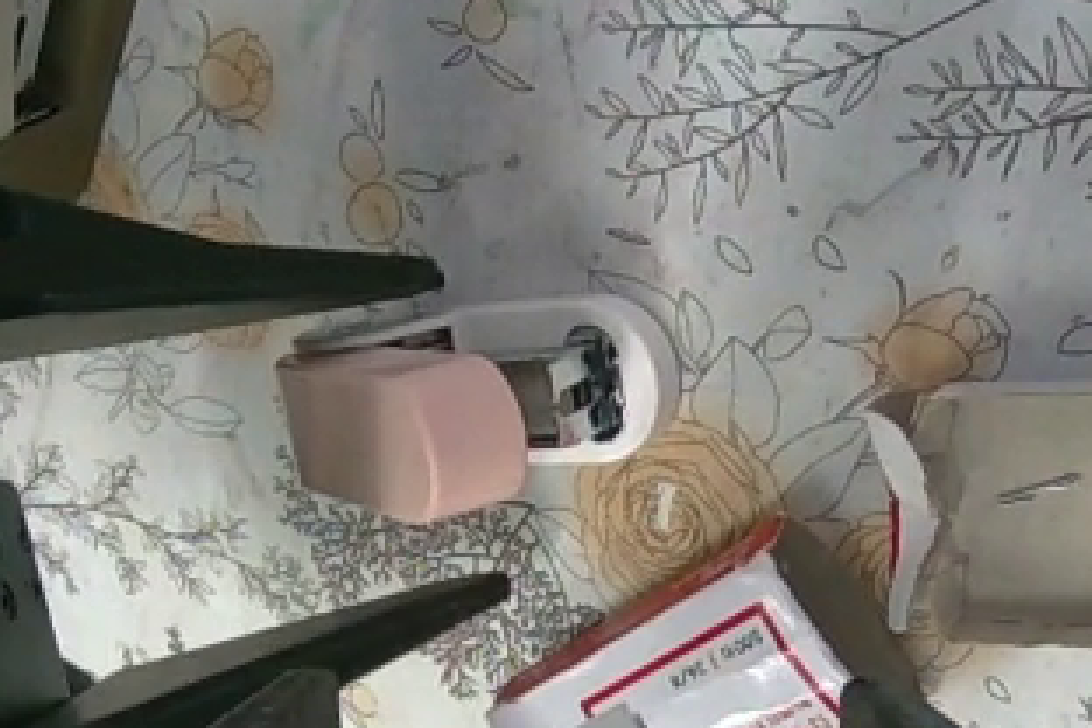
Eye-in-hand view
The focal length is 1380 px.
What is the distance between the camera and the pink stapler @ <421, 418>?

The pink stapler @ <421, 418> sits about 19.5 centimeters away.

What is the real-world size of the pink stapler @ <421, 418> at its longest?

About 6.2 centimeters, I think.

